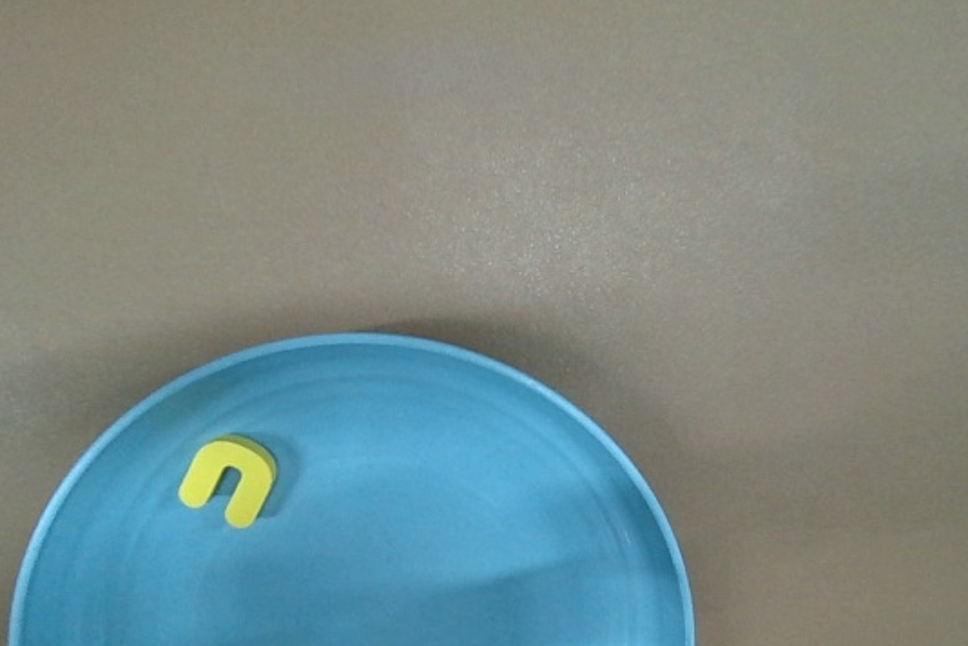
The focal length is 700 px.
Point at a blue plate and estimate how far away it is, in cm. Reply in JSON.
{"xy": [455, 577], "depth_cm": 22.6}
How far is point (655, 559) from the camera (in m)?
0.216
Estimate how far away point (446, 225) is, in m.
0.215
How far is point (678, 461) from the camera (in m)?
0.233
